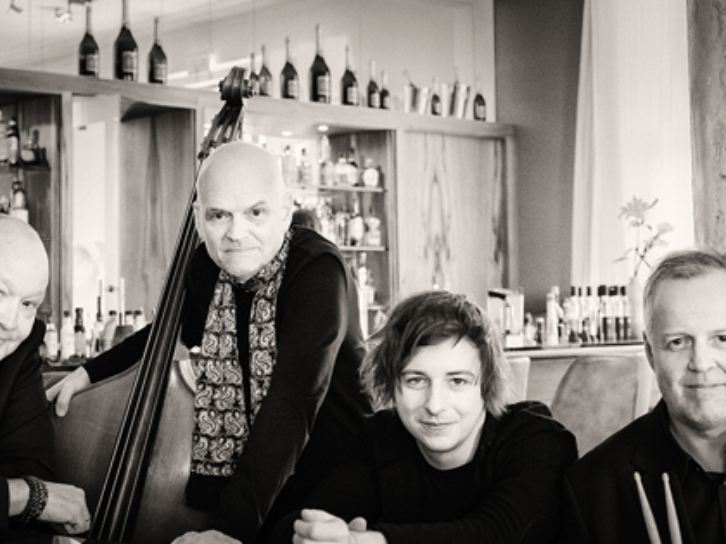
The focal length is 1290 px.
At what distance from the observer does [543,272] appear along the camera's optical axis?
8108 millimetres

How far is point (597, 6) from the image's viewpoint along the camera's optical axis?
7.77m

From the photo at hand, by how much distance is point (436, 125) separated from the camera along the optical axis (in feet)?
25.8

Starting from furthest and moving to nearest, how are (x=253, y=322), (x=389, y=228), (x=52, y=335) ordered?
(x=389, y=228), (x=52, y=335), (x=253, y=322)

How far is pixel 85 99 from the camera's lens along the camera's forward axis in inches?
255

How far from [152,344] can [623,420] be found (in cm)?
259

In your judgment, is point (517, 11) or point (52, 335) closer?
point (52, 335)

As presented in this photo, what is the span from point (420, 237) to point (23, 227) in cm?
566

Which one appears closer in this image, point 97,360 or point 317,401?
point 317,401

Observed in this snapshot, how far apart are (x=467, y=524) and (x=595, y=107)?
6146 millimetres

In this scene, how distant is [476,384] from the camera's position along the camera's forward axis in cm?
206

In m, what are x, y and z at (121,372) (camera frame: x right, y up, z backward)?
(-0.49, -0.20, -2.63)

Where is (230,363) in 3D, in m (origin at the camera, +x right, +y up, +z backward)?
(-0.24, -0.17, -2.38)

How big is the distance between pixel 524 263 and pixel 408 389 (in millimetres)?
6230

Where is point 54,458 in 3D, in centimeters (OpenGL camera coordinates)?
(-59, -36, -246)

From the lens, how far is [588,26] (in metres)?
7.81

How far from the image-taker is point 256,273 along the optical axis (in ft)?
7.64

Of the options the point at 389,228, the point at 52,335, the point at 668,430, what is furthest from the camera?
the point at 389,228

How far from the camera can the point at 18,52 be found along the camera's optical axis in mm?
6530

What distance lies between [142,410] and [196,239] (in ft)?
1.31

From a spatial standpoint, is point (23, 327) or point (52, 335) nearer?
point (23, 327)

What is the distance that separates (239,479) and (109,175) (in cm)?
484

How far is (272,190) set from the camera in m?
2.29
